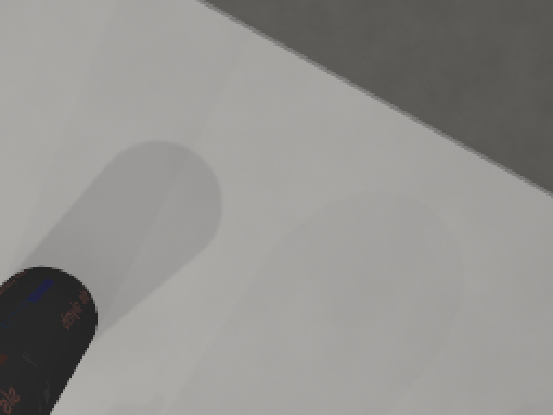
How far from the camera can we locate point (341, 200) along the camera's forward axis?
30.8 centimetres

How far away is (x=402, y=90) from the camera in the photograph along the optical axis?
117.1 cm

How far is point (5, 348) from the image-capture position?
0.21 metres

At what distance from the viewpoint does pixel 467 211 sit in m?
0.31

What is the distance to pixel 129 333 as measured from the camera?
0.31 metres

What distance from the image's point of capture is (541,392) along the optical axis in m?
0.34

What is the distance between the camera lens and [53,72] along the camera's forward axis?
11.29 inches
